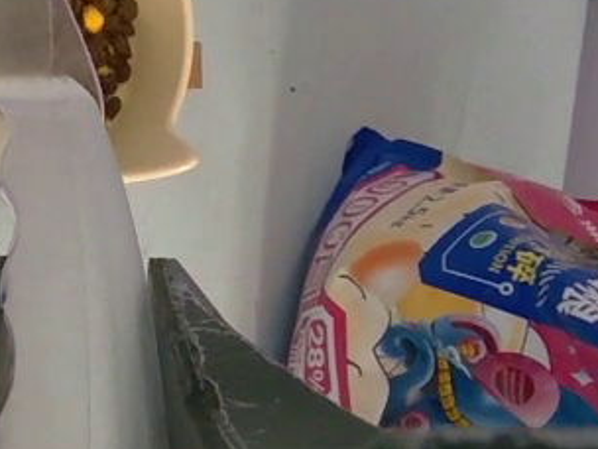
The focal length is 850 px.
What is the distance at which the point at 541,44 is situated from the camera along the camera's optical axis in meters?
0.847

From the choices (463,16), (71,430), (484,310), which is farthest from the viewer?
(463,16)

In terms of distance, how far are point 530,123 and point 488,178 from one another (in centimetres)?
36.3

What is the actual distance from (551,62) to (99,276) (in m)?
0.802

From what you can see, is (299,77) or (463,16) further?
(463,16)

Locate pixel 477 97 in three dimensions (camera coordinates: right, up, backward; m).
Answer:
(0.138, 0.103, -0.725)

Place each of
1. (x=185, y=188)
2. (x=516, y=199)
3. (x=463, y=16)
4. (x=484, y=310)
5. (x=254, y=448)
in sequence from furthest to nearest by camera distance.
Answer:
(x=463, y=16), (x=516, y=199), (x=185, y=188), (x=484, y=310), (x=254, y=448)

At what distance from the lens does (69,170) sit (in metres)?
0.146

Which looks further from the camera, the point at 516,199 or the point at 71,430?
the point at 516,199

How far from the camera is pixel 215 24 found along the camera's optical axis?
43.8 cm

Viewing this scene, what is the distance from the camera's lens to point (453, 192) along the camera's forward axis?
18.00 inches

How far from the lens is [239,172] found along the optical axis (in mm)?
462

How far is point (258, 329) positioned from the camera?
487 millimetres

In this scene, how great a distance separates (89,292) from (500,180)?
0.381 metres

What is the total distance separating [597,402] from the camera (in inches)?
13.16

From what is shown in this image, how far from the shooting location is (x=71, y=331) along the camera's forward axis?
122 mm

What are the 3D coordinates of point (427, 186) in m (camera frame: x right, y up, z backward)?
(0.065, 0.021, -0.476)

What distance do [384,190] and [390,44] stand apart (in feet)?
0.483

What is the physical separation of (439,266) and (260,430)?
1.067 feet

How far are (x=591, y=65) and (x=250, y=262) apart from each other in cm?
67.4

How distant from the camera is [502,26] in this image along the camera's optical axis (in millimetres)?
767

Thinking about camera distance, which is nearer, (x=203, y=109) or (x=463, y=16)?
(x=203, y=109)

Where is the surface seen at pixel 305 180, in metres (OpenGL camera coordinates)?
(0.002, 0.027, -0.518)
